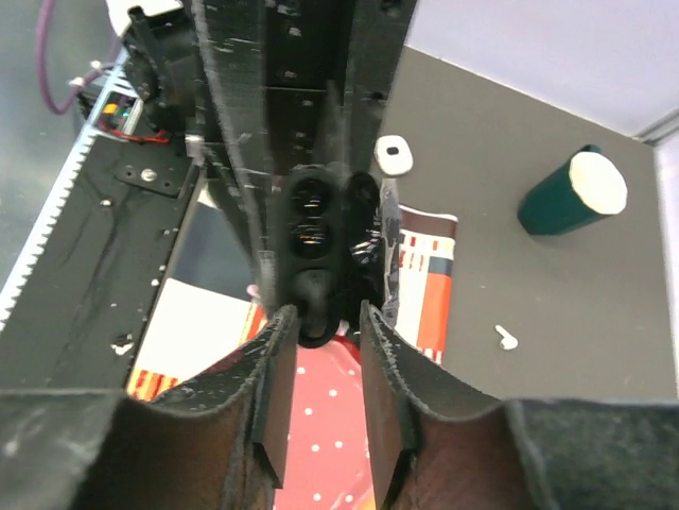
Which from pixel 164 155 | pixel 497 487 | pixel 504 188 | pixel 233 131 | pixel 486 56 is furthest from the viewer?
pixel 486 56

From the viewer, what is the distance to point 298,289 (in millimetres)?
150

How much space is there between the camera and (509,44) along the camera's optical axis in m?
0.65

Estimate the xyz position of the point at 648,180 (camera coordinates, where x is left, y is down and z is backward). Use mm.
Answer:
(-531, -134, -706)

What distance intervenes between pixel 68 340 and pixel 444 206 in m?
0.46

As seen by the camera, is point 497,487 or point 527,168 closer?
point 497,487

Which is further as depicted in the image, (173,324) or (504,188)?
(504,188)

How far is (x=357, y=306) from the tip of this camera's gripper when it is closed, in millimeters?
11

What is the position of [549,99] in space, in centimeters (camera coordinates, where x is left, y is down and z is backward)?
(-37.6, -28.5, -73.9)

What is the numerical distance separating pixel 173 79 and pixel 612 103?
73.3 centimetres

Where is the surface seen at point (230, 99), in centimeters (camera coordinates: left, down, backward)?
(3.7, -5.4, -14.1)

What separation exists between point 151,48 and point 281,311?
317mm

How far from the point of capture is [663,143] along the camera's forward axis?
749 mm

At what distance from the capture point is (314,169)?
14.9 cm

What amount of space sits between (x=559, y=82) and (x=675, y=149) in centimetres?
24.5

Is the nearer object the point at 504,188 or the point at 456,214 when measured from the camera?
the point at 456,214

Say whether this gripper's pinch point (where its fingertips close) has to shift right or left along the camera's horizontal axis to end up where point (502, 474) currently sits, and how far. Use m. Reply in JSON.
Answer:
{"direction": "right", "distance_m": 0.017}

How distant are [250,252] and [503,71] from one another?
0.69 meters

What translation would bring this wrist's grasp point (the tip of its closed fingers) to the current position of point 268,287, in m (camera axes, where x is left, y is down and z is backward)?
(0.022, -0.009, -0.006)

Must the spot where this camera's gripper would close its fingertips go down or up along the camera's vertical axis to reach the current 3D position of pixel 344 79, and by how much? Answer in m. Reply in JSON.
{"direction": "up", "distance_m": 0.085}

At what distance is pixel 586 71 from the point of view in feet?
2.22

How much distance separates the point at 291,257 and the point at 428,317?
373mm

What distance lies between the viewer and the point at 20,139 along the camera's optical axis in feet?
1.41

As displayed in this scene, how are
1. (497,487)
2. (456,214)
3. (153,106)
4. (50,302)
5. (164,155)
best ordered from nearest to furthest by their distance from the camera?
1. (497,487)
2. (50,302)
3. (153,106)
4. (164,155)
5. (456,214)

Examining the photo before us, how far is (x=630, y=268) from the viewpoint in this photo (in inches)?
24.80

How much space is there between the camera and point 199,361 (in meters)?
0.42

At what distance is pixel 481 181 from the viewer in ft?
1.95
